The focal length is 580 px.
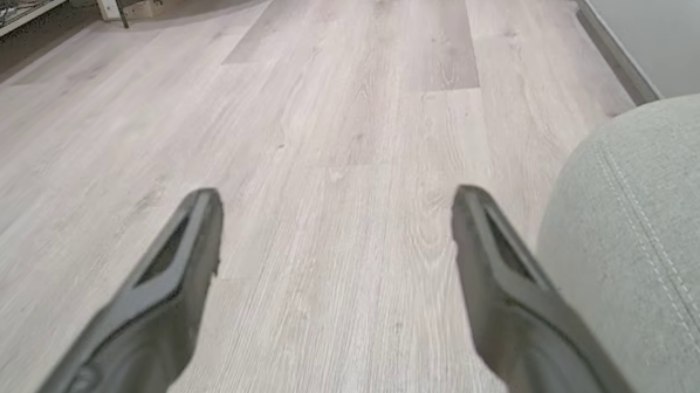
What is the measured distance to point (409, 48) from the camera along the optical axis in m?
1.55

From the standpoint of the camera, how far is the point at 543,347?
0.09m

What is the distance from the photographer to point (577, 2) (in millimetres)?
1499

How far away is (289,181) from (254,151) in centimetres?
15.7

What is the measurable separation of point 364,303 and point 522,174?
1.225 feet

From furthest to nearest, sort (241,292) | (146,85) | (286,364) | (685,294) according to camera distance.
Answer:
(146,85)
(241,292)
(286,364)
(685,294)

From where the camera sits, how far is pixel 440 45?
5.025ft

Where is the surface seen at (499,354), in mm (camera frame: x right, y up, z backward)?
(23, -24, -97)

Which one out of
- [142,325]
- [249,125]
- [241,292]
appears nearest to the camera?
[142,325]

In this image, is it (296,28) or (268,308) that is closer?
(268,308)

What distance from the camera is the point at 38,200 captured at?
47.05 inches

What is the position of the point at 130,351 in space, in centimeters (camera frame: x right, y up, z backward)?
(-3.1, -2.1, -8.4)

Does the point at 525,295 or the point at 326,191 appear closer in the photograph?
the point at 525,295

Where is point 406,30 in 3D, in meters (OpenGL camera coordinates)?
(0.166, 0.479, -1.667)

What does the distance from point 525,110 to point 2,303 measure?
3.256ft

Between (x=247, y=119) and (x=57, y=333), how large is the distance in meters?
0.63

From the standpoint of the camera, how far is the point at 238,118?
1.35 m

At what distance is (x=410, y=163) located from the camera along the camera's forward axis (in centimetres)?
108.7

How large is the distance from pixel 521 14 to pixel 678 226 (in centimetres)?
141.2

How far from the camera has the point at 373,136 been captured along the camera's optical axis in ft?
3.88

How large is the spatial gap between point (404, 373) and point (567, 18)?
1200 mm

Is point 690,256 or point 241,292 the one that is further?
point 241,292

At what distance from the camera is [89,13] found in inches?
97.08
